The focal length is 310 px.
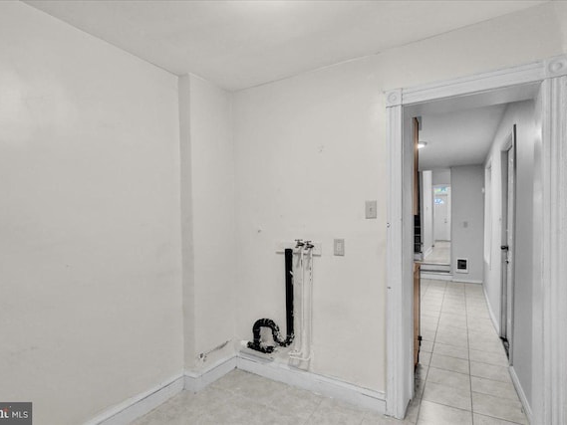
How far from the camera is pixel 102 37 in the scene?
1913mm

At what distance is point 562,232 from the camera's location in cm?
160

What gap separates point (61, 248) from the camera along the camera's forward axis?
1.75m

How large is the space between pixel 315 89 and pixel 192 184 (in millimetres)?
1216

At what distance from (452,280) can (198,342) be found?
5965mm

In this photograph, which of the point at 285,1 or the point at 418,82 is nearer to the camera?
the point at 285,1

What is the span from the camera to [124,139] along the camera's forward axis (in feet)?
6.83

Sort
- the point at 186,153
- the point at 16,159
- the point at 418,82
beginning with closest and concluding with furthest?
1. the point at 16,159
2. the point at 418,82
3. the point at 186,153

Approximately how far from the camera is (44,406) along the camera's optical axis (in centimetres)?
166

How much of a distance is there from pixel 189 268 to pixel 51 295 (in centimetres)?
93

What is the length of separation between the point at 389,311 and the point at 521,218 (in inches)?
52.4

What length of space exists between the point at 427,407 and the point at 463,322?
2.22 meters

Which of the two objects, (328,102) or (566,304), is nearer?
(566,304)

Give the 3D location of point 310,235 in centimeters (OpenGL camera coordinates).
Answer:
(21, -18, -246)

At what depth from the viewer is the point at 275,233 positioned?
2648 millimetres

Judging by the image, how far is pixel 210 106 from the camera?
8.63 ft

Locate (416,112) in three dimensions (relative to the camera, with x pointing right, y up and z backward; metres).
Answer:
(0.94, 0.71, -2.20)

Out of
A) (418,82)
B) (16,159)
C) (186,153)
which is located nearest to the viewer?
(16,159)

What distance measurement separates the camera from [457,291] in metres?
5.76

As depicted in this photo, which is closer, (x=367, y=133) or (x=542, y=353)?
(x=542, y=353)

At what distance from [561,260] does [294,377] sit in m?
1.95

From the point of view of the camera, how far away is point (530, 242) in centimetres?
209

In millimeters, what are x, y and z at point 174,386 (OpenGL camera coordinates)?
(-837, -1341, -2376)
